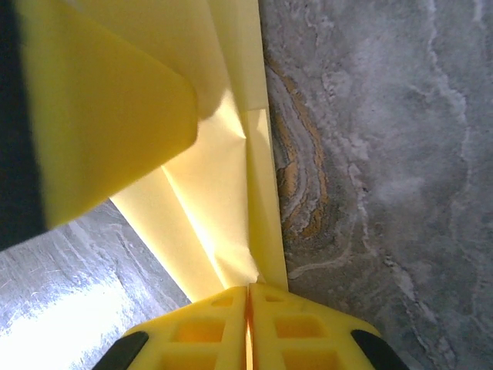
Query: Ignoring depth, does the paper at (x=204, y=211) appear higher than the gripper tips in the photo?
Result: Yes.
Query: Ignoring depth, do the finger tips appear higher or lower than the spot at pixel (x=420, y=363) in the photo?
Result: The finger tips are higher in the photo.
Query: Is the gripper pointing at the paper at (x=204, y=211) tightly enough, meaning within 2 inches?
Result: Yes
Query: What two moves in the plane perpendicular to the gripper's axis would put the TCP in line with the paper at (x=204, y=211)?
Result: The gripper should go 0.6 inches left and 1.0 inches up.
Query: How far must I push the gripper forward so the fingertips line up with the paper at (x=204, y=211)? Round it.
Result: Around 1 centimetre forward.
